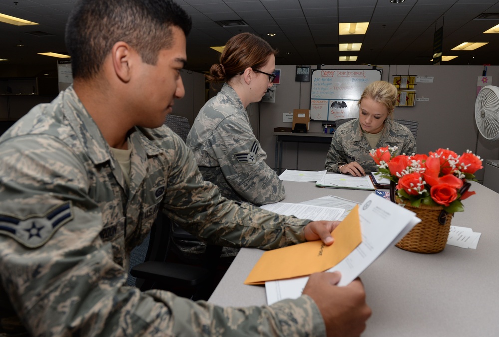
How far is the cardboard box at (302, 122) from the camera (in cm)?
437.5
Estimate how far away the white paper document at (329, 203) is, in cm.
131.6
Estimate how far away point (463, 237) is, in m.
0.999
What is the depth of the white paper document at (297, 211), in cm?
118.3
